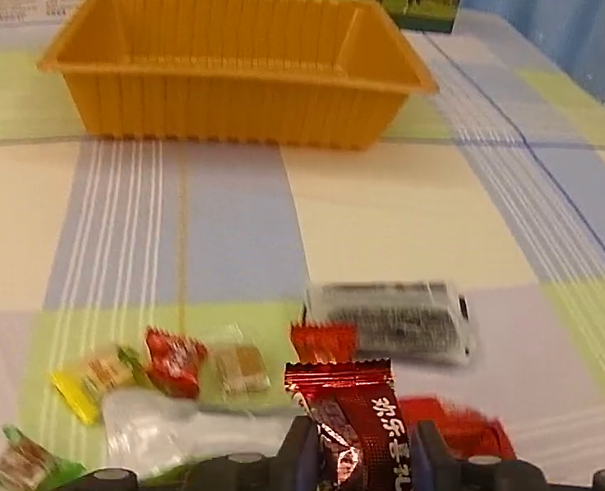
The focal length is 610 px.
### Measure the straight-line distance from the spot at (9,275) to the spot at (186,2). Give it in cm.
32.2 centimeters.

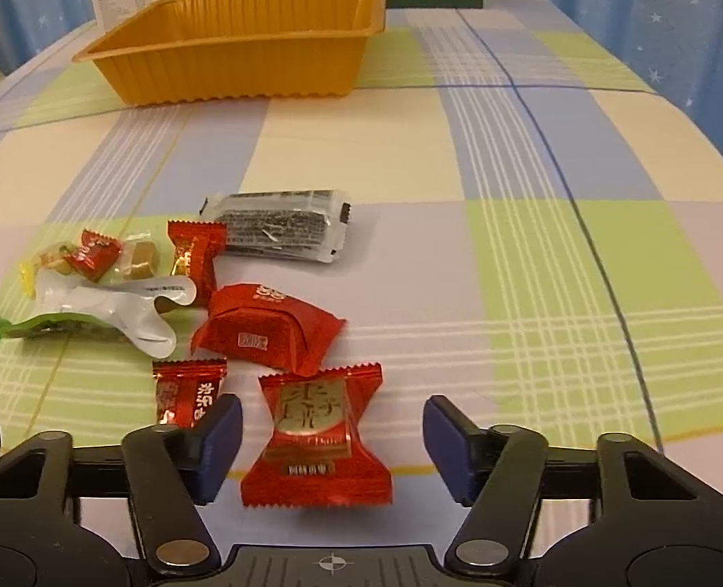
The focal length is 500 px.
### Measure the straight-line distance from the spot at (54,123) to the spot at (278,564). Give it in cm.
51.7 centimeters.

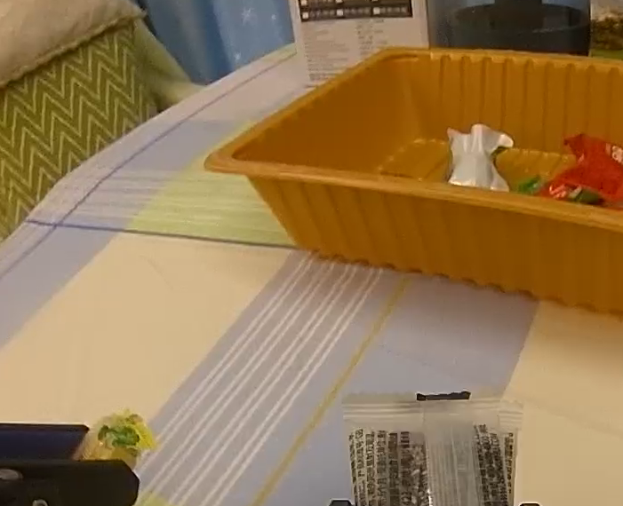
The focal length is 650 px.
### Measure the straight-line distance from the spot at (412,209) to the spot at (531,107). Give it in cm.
17.8 centimeters.

